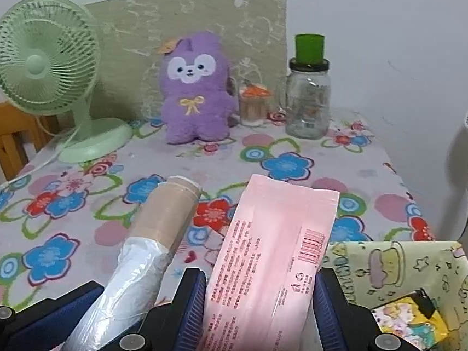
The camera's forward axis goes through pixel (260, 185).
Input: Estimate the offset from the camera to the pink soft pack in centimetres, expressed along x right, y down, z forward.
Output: [0.0, 3.4, 11.8]
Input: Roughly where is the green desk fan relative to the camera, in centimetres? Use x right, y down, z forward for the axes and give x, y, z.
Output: [-34.4, -23.0, 42.3]
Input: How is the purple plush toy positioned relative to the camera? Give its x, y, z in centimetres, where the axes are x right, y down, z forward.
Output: [-12.1, -21.6, 59.1]
